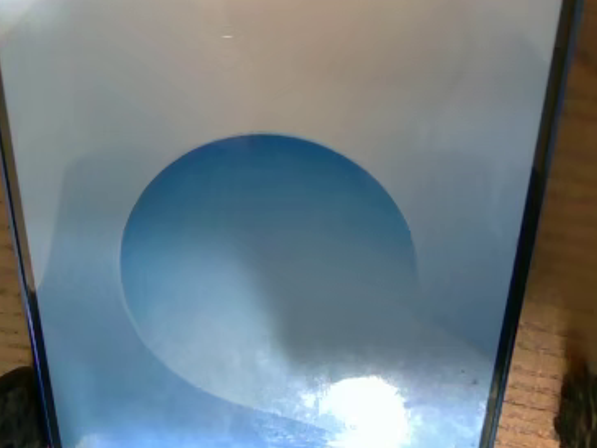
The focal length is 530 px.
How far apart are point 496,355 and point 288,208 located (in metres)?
0.040

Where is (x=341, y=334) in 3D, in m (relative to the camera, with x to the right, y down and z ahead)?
(0.006, 0.017, 0.081)

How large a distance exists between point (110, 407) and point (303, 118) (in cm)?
5.7

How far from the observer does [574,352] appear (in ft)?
0.304

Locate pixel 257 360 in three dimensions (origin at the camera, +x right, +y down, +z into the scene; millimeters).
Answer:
(-6, 21, 83)

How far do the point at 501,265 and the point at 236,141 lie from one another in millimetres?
42

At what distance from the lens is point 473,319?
0.080m

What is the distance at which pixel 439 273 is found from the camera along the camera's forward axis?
0.252ft

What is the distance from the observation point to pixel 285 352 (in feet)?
0.270

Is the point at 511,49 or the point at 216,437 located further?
the point at 216,437

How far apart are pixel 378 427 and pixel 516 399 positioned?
2.8cm

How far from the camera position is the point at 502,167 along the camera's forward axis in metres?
0.071

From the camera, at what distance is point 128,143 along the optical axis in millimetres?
70

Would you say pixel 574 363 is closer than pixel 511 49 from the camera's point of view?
No

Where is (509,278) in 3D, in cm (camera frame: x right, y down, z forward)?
(3.1, 0.8, 7.7)

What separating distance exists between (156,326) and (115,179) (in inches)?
0.93

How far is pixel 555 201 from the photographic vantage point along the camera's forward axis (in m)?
0.083

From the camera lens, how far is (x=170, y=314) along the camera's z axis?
0.264 feet

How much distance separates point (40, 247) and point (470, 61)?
0.064 metres

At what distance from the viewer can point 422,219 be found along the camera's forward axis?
0.074m
